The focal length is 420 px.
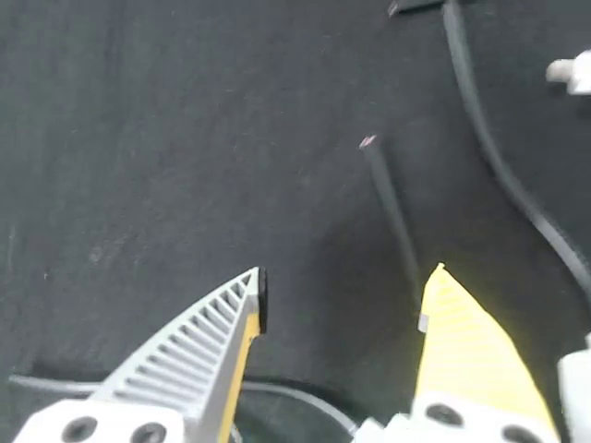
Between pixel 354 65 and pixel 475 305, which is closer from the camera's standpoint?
pixel 475 305

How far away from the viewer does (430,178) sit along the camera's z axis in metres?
0.166

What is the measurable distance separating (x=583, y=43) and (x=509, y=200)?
7.4 cm

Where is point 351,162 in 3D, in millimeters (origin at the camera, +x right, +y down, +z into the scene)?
(26, -21, 168)

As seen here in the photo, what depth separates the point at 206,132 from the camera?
0.563ft

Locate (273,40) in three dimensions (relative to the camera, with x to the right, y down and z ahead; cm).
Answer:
(-0.5, -7.4, 17.6)

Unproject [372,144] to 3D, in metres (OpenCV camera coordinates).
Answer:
(0.035, -0.029, 0.168)

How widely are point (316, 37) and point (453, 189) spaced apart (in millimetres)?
84

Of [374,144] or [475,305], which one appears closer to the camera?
[475,305]

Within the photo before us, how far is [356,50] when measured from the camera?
17.4 cm

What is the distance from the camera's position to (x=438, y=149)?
167mm

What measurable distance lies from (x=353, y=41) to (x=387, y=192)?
0.214ft

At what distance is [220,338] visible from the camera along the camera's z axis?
0.096m

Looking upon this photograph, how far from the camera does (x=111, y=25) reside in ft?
0.592

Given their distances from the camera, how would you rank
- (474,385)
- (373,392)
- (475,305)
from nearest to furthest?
(474,385), (475,305), (373,392)

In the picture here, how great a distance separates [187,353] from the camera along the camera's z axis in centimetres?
9.0

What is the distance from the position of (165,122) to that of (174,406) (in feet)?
0.407

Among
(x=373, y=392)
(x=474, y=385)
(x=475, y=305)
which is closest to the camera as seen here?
(x=474, y=385)

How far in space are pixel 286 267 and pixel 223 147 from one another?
5.5 cm

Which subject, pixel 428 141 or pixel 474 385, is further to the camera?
pixel 428 141

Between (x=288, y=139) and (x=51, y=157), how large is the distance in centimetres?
9.7

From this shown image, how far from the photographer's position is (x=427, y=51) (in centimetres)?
17.3

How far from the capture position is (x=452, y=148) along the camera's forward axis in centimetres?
16.7
